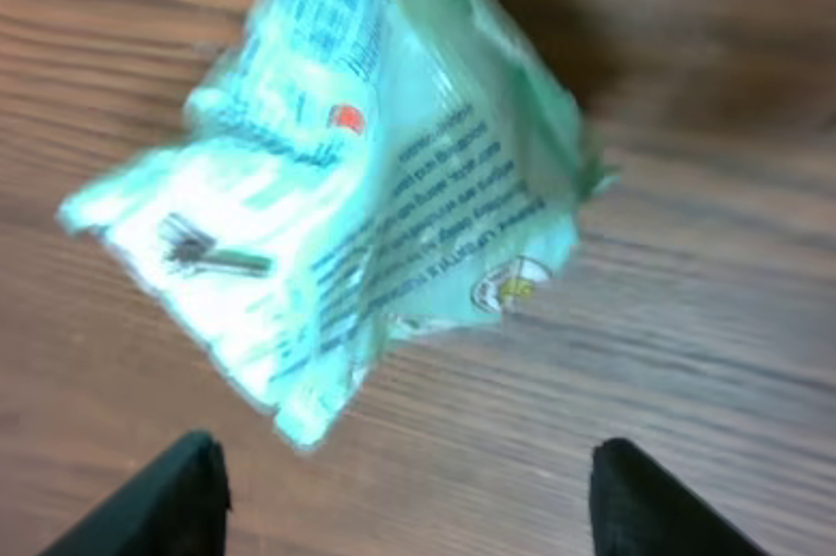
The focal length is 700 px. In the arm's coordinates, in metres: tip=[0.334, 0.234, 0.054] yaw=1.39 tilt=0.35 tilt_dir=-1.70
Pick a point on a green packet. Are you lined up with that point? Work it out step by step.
Green packet: pixel (306, 220)
Where the gripper would land: (522, 275)
Offset right in the image: about -0.034 m
Offset up in the image: about 0.018 m
Image right, in the arm's axes = (cos(yaw), sin(yaw)) = (cos(1.39), sin(1.39)) = (0.180, 0.984)
Image up, in the arm's axes = (-sin(yaw), cos(yaw)) = (-0.984, 0.180)
Move = offset right * image right + offset up * image up = -0.034 * (0.180, 0.984) + 0.018 * (-0.984, 0.180) = (-0.024, -0.030) m
New position = tip + move = (0.334, 0.234) + (-0.024, -0.030) = (0.310, 0.204) m
Length of the move = sqrt((-0.024)^2 + (-0.030)^2) = 0.038 m
Lined up (within 0.02 m)? 0.038 >= 0.02, so no
